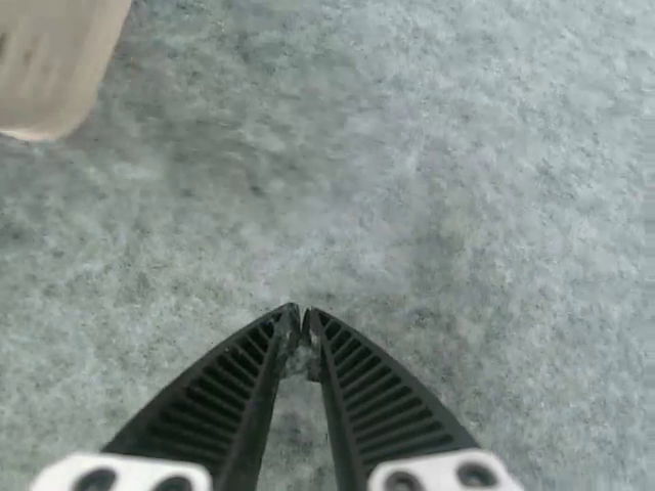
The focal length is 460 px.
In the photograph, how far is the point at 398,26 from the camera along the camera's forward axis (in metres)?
0.202

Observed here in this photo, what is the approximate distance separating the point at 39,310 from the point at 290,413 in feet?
0.272

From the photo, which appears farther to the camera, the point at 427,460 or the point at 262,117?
the point at 262,117

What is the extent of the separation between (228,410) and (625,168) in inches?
8.19

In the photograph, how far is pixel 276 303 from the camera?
0.158 m

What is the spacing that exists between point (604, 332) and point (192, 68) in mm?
190

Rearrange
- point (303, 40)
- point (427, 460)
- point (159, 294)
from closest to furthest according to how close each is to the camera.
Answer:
1. point (427, 460)
2. point (159, 294)
3. point (303, 40)

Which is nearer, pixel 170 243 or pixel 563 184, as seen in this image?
pixel 170 243

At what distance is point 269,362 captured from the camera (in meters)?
0.111

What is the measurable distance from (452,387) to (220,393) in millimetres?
98

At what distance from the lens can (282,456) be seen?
0.146m

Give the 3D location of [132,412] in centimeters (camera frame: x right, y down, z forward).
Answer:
(-5.7, 5.2, 14.0)

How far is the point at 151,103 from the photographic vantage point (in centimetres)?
16.6

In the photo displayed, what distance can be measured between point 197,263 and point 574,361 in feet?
0.478

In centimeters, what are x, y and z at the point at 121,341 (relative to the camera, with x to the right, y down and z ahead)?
(-6.2, 3.1, 14.4)

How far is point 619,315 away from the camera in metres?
0.190

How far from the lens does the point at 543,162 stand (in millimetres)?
201

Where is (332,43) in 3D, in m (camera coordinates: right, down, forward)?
(0.004, -0.081, 0.192)

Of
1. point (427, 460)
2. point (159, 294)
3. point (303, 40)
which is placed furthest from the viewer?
point (303, 40)

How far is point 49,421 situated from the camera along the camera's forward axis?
0.134m

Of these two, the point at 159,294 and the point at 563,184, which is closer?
the point at 159,294

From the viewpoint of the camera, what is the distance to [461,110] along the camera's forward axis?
0.198 metres

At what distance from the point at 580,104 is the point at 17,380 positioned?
0.805 ft
